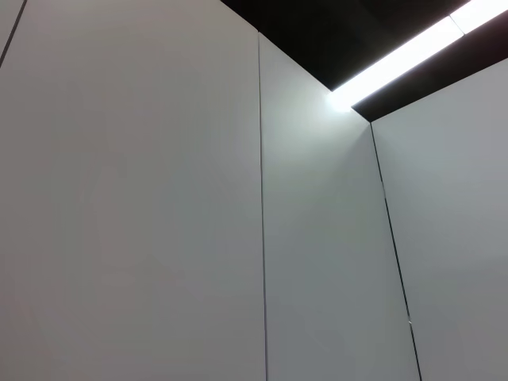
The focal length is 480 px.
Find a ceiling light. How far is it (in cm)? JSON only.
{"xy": [445, 32], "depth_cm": 272.3}
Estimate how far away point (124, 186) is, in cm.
56.6
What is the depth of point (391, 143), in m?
1.193
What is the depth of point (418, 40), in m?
2.794
